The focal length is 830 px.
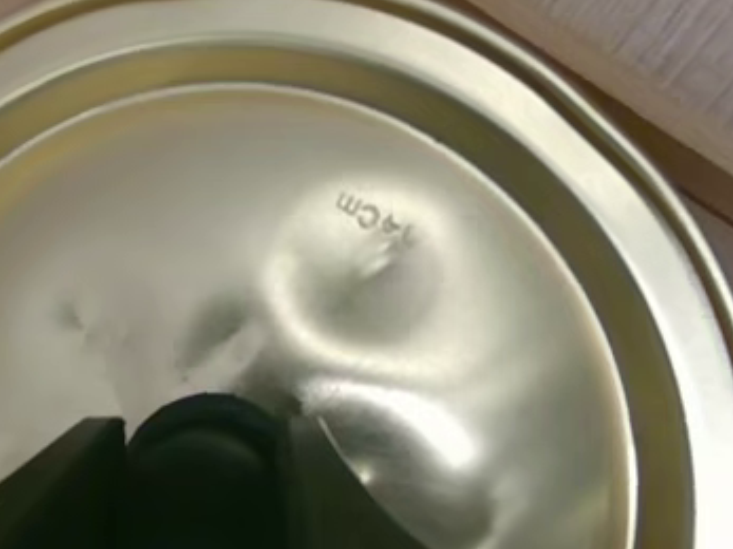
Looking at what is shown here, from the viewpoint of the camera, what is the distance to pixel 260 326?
0.454 feet

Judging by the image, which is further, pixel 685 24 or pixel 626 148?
pixel 685 24

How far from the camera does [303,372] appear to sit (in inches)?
5.43

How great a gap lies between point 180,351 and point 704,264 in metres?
0.085

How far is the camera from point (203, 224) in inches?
5.46

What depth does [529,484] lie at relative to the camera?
13.6 centimetres

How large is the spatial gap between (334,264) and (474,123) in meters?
0.033

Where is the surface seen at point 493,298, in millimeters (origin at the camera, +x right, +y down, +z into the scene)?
(20, 4, 137)

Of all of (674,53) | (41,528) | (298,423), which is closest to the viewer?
(41,528)

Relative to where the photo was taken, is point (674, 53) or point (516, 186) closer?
point (516, 186)

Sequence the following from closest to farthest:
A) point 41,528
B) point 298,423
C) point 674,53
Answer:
point 41,528 < point 298,423 < point 674,53

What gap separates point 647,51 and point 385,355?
0.112 meters

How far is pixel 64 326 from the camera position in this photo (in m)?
0.139

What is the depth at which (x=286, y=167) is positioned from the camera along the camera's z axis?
13.8 centimetres

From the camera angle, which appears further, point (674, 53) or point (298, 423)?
point (674, 53)

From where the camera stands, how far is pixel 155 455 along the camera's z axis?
0.116m

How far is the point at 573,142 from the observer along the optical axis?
0.439 feet

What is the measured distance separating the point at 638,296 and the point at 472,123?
0.038 metres

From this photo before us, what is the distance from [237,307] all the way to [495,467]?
0.163 ft

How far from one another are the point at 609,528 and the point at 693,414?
0.023m

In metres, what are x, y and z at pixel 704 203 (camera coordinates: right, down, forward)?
(0.080, -0.017, 0.204)

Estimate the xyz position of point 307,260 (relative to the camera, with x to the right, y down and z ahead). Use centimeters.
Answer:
(-1.0, -0.2, 13.8)

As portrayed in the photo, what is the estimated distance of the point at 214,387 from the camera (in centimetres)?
13.9
